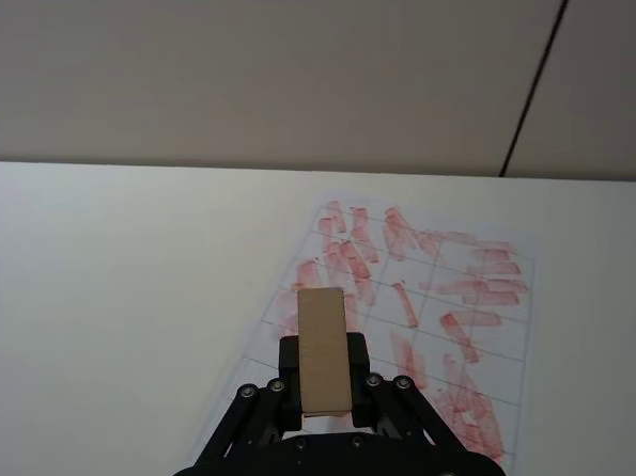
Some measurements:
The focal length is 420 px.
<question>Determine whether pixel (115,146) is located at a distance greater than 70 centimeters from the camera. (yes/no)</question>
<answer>no</answer>
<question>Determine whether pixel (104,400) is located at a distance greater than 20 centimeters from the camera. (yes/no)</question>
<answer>yes</answer>
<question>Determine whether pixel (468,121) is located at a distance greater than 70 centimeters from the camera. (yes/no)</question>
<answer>no</answer>
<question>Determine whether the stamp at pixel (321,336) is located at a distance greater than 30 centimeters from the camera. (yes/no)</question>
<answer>no</answer>
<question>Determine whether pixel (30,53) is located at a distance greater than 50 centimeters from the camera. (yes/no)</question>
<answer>no</answer>
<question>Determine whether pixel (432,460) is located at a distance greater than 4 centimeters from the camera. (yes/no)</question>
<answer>yes</answer>
